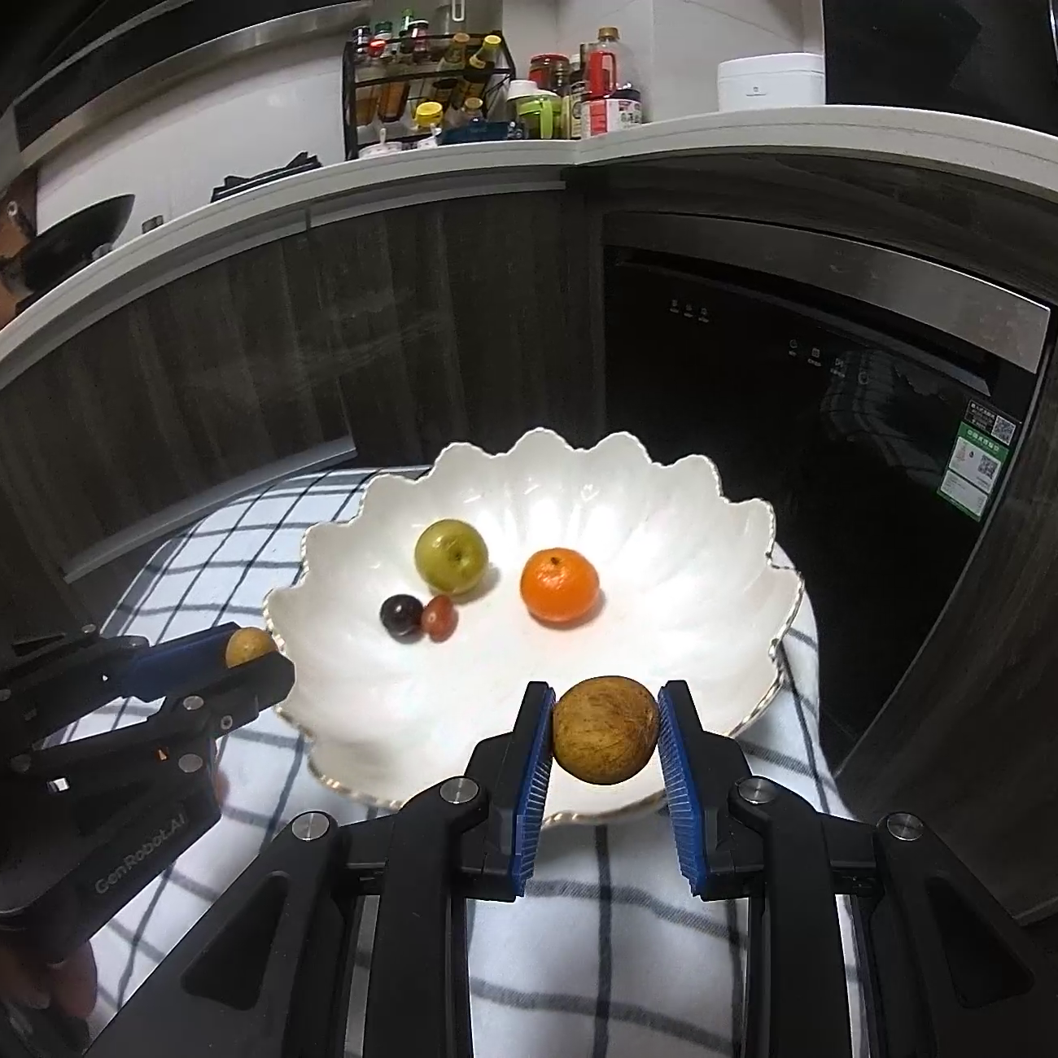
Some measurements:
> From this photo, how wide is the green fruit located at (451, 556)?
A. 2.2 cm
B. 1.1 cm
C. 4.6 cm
C. 4.6 cm
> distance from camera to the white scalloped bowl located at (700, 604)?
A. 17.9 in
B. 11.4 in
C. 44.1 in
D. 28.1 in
B. 11.4 in
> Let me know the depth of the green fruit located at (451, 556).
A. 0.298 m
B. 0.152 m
A. 0.298 m
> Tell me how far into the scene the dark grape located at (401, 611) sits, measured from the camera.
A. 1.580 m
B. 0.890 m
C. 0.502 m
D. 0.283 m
D. 0.283 m
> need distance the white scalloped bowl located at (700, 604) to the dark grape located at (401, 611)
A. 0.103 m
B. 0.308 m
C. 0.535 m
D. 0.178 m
D. 0.178 m
